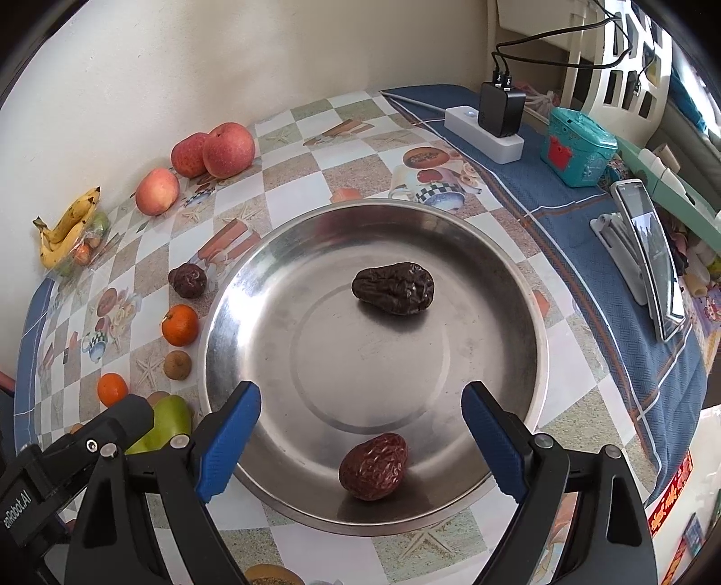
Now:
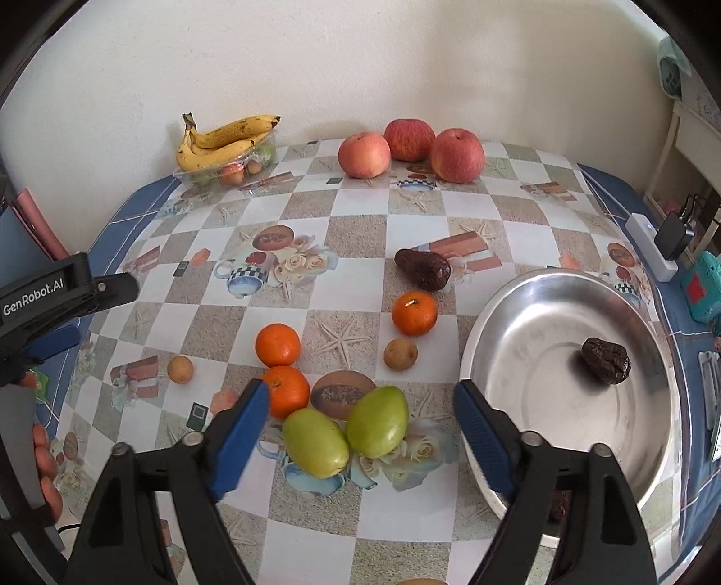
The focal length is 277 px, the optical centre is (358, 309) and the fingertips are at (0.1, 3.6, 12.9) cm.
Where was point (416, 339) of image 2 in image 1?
[189, 346]
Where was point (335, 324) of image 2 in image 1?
[144, 357]
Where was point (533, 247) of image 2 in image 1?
[296, 202]
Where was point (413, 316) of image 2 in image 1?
[168, 329]
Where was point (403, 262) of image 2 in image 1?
[171, 283]
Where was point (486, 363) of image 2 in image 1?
[238, 346]
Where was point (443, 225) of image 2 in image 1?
[210, 227]
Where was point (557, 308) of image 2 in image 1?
[321, 255]
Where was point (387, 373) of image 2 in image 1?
[177, 384]
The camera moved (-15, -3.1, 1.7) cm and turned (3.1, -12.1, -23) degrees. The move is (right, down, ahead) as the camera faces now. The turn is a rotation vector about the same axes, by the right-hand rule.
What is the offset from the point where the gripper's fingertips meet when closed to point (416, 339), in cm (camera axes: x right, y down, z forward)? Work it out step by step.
Same point in image 1: (189, 346)
Lens distortion: too large to triangulate
Depth by eye ≈ 22.0 cm
Right of the camera = (x − centre x) × depth / focal length = (416 − 358) × 22.0 / 277 = 4.6 cm
Down from the camera = (y − centre y) × depth / focal length = (339 − 309) × 22.0 / 277 = 2.4 cm
From the fingertips = (right, down, depth) − fingertips = (4.6, 2.4, 22.0) − (0.1, 3.6, 12.9) = (4.5, -1.2, 9.1) cm
Between the fingers? no
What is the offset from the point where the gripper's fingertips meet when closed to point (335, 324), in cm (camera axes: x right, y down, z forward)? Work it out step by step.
Same point in image 1: (144, 357)
Lens distortion: too large to triangulate
Depth by eye ≈ 23.7 cm
Right of the camera = (x − centre x) × depth / focal length = (335 − 358) × 23.7 / 277 = -2.0 cm
Down from the camera = (y − centre y) × depth / focal length = (324 − 309) × 23.7 / 277 = 1.3 cm
From the fingertips = (right, down, depth) − fingertips = (-2.0, 1.3, 23.7) − (0.1, 3.6, 12.9) = (-2.1, -2.3, 10.8) cm
Between the fingers? no
